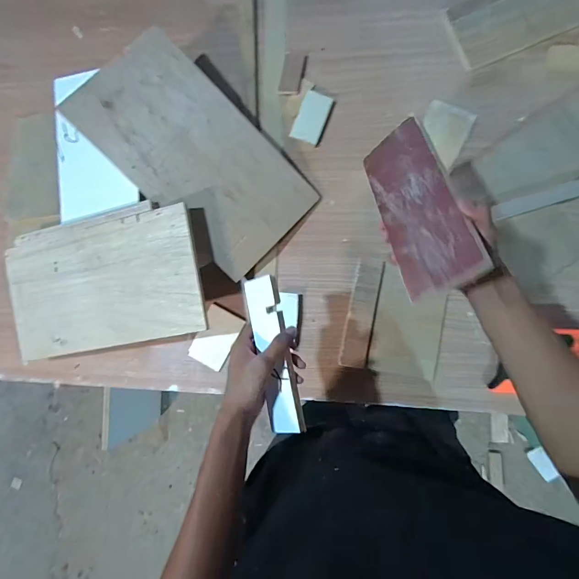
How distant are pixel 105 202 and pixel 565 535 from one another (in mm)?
828

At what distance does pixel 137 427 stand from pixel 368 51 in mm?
1504

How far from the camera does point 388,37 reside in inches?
26.44

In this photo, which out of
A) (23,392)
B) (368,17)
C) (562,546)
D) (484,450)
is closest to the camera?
(562,546)

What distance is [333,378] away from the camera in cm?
65.3

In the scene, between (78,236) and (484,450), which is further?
(484,450)

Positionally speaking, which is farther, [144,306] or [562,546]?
[144,306]

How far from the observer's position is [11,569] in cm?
147.9

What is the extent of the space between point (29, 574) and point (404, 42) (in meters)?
2.282

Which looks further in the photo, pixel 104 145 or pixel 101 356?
pixel 101 356

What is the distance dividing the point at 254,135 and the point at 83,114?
294 millimetres

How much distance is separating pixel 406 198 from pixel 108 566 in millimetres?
1805

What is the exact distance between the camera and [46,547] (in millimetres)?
1454

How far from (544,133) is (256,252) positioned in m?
0.560

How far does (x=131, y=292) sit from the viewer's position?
62.8 cm

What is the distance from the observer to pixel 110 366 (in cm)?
70.7

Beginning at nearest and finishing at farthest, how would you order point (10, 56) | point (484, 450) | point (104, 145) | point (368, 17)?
point (104, 145) → point (368, 17) → point (10, 56) → point (484, 450)

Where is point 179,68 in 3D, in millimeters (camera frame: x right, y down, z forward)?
(-198, -399, 626)

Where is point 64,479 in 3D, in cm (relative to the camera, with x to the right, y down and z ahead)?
(-93.6, 79.3, 144.8)

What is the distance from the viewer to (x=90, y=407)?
4.979 ft

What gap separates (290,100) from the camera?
699mm

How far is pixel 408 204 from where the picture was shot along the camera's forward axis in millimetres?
441

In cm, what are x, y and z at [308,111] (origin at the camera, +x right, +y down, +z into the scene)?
(3.6, -35.0, 68.2)
